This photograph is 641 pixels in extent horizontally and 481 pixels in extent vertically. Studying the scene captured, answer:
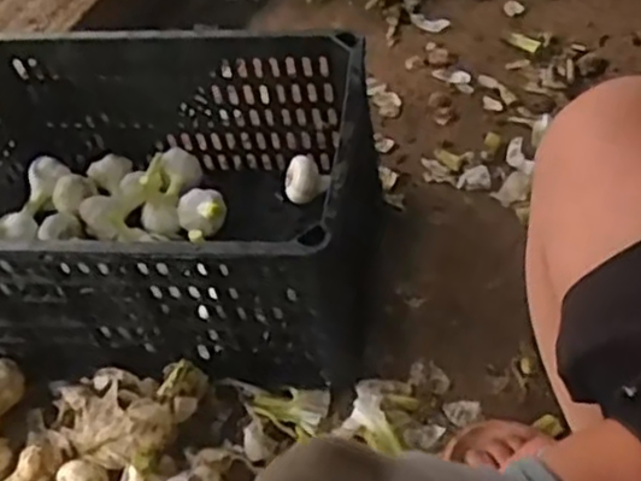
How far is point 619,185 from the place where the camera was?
418mm

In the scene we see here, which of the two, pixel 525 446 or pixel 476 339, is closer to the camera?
pixel 525 446

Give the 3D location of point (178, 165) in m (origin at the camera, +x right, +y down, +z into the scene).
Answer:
(-0.165, -0.088, 0.968)

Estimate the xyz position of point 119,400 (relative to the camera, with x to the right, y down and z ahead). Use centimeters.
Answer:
(-20.3, 16.3, 85.0)

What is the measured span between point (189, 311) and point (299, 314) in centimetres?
10.7

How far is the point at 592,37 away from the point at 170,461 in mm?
833

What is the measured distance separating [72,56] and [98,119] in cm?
9.4

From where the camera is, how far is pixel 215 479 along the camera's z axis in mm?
770

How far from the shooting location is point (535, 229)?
46.1 cm

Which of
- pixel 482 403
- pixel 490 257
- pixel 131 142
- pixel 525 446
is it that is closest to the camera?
pixel 525 446

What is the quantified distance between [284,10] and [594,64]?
49.2cm

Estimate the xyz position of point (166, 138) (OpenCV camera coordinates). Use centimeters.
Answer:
(-18.2, -12.3, 98.5)

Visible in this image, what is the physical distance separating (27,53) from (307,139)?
32.2 cm

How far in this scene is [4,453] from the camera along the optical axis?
82.5 centimetres

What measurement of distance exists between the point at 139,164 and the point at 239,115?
164 mm

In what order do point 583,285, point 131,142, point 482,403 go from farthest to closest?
point 131,142 > point 482,403 > point 583,285

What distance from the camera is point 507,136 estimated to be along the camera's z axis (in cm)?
104.0

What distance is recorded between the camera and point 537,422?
2.595 feet

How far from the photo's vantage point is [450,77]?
1.138 m

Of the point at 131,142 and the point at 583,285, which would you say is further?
the point at 131,142

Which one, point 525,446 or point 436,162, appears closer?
point 525,446

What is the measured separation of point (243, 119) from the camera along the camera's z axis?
947mm

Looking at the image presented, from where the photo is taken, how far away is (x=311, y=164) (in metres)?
0.953
